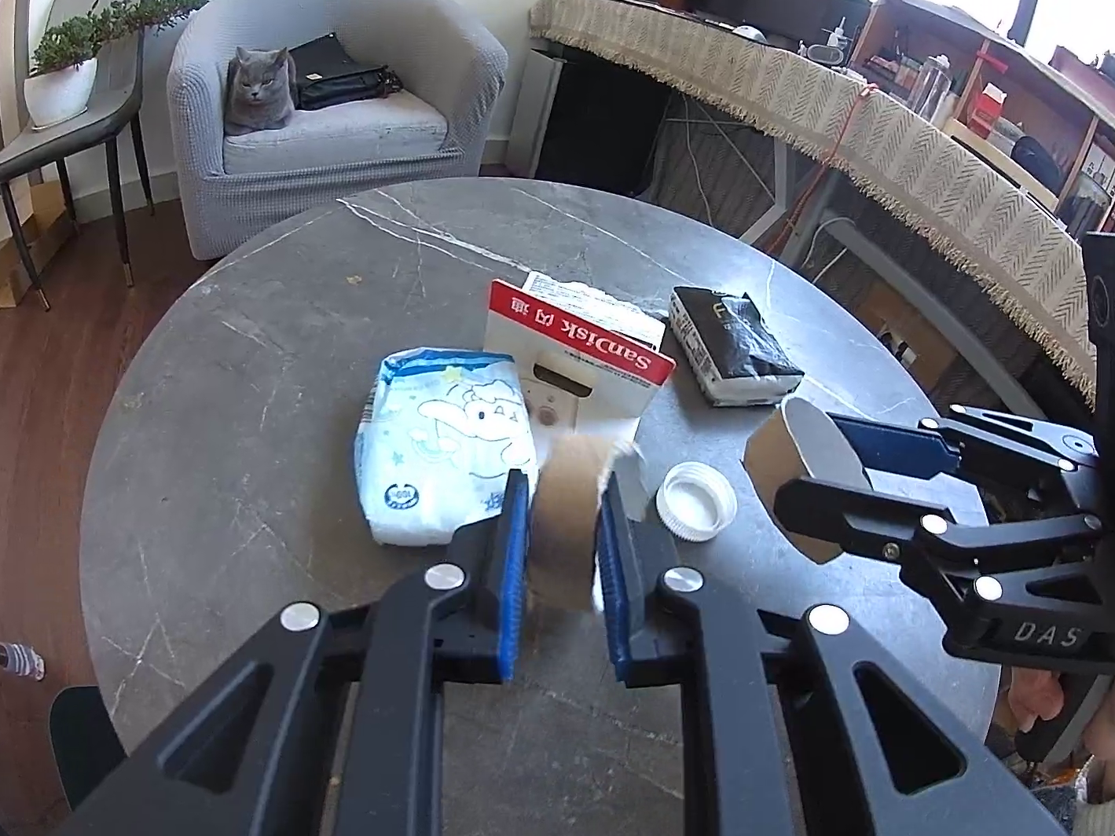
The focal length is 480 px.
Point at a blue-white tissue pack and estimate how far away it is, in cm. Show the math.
Position in the image: (447, 440)
Opposite edges: (353, 457), (531, 431)
Size in the image = √((531 - 353)² + (457 - 431)²) = 180 px
Physical size ≈ 6.0 cm
Depth = focal length × physical size / size in the image = 480 × 6.0 / 180 = 16.0 cm
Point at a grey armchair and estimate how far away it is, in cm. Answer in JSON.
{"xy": [342, 133], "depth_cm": 79.3}
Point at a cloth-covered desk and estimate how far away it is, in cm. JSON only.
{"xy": [839, 93], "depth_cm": 66.0}
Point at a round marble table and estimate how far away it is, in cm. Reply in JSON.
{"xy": [251, 393], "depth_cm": 16.5}
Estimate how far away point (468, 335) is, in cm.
22.0
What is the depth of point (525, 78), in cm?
140.6
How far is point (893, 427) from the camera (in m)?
0.142
